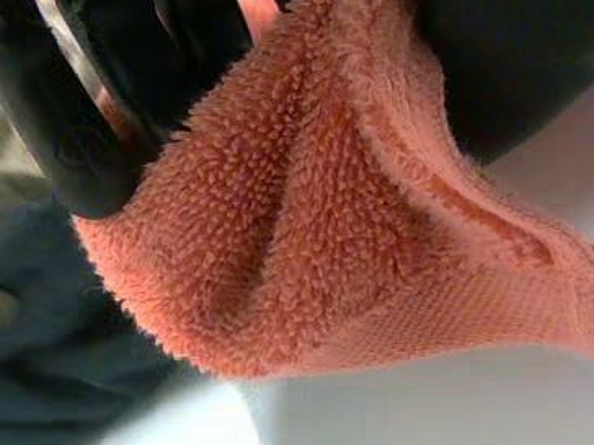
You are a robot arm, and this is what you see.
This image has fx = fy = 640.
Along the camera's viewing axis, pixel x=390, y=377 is 0.19 metres out.
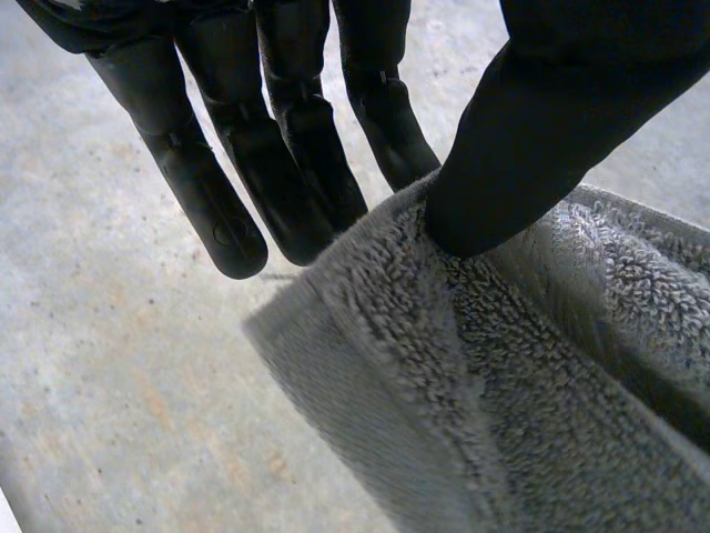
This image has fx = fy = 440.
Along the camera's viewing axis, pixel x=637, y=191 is 0.88 metres out.
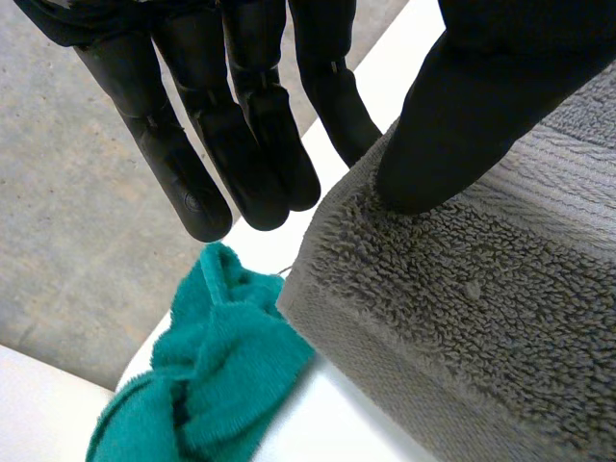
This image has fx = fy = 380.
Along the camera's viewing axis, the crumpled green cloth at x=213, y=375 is 0.25 metres out.
